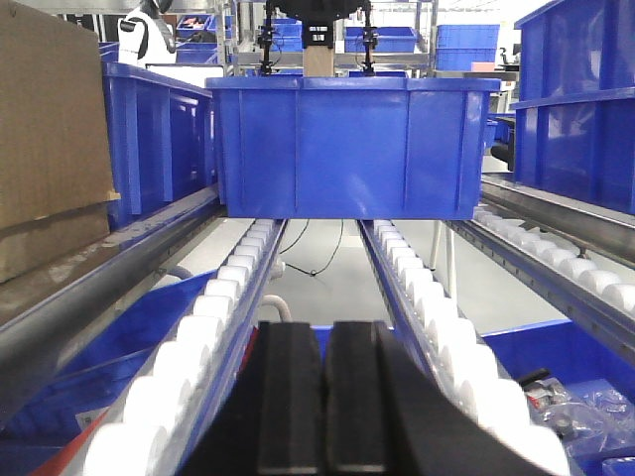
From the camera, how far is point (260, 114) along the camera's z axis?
595 mm

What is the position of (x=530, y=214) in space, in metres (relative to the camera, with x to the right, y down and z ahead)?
(0.282, -0.008, 0.658)

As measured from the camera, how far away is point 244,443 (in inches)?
2.90

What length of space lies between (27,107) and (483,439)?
368mm

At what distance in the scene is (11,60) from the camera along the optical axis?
0.324m

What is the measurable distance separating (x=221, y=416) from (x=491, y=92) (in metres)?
0.566

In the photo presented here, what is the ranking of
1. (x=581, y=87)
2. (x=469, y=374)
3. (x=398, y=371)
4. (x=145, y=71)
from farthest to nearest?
1. (x=581, y=87)
2. (x=145, y=71)
3. (x=469, y=374)
4. (x=398, y=371)

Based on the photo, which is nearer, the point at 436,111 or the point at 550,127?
the point at 436,111

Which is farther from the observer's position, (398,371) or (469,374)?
(469,374)

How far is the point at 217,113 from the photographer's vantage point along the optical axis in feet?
1.990

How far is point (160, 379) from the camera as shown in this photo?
24.4cm

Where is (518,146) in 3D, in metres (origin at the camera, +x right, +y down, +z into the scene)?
(0.366, -0.136, 0.905)

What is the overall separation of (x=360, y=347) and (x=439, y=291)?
0.917 ft

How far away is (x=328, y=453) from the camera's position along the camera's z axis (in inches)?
2.87

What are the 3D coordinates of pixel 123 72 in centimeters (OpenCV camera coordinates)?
(-18.7, -14.2, 47.4)

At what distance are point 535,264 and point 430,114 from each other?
21.0 cm

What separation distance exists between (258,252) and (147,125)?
21.2 cm

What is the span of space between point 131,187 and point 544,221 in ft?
1.632

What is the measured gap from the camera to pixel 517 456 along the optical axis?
0.219ft

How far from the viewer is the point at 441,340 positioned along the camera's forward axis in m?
0.304

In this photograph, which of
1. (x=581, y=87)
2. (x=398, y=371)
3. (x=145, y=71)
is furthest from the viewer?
(x=581, y=87)

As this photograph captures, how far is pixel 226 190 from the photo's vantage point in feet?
2.061
